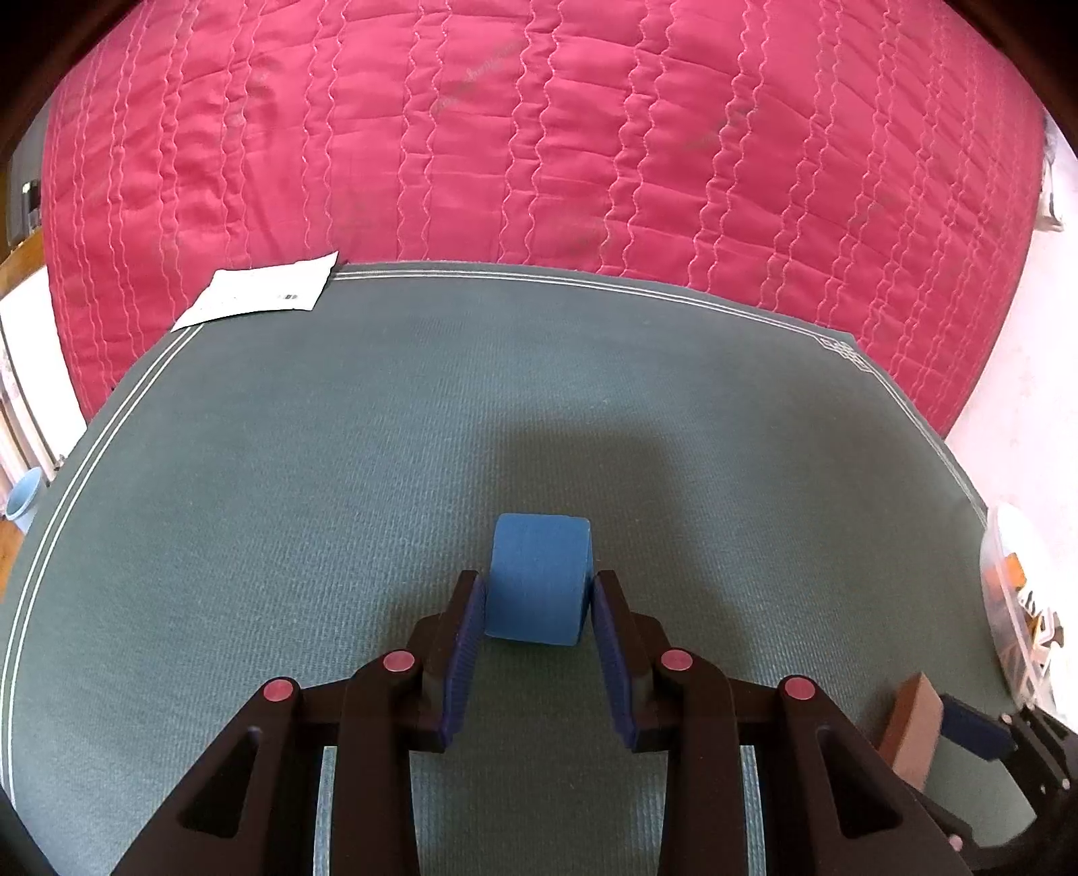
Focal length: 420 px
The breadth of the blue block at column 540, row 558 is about 3 centimeters.
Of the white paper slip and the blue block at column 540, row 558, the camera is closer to the blue block.
